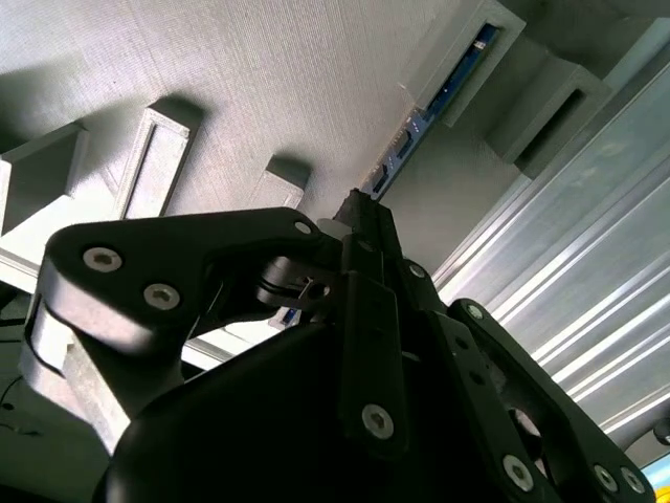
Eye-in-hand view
is the spot at <360, 94> behind the spot at <220, 333> depth-wise
Options: Yes | No
No
Along the viewing direction, how far away is the grey holder plate at <261, 84>?
Options: 22 inches | 3 inches | 12 inches | 6 inches
6 inches
From where this photo was taken, how far away is the spot at <64, 232>?
Options: 6 inches | 3 inches
3 inches
Out of the spot at <442, 267> and the spot at <49, 327>, which is closer in?
Options: the spot at <442, 267> | the spot at <49, 327>
the spot at <49, 327>
Work out how far the spot at <54, 166> is from the camera's viewpoint.
Options: 3 inches | 4 inches | 2 inches | 6 inches
6 inches
